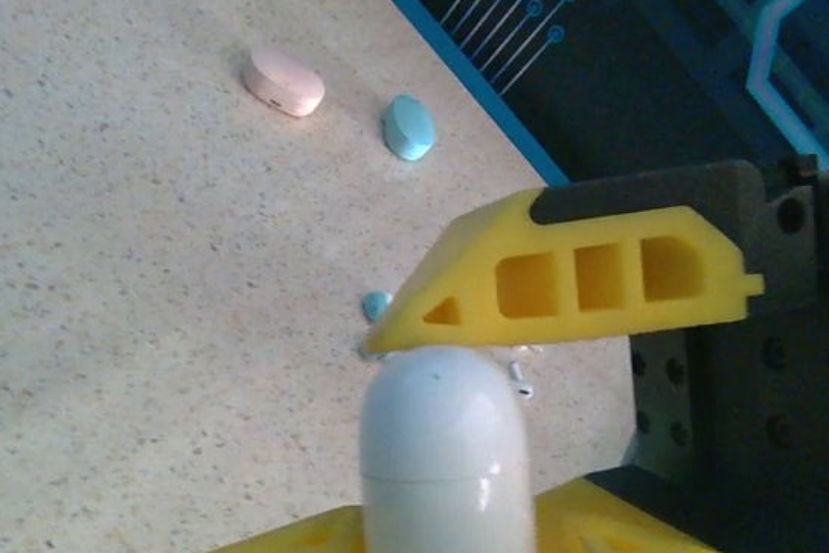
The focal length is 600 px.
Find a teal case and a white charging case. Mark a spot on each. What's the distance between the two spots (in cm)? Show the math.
Teal case: at (409, 127), depth ≈ 50.7 cm
White charging case: at (445, 508), depth ≈ 6.4 cm
Gap in the image plane ≈ 19.2 cm
Depth gap = 50.7 − 6.4 = 44.3 cm
Distance = √(gap in the image plane² + depth gap²) = √(19.2² + 44.3²) = 48.3 cm
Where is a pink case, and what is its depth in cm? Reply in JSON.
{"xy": [284, 81], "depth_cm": 43.7}
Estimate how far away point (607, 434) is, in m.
0.510
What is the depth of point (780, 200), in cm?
9.7
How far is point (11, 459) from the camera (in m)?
0.251
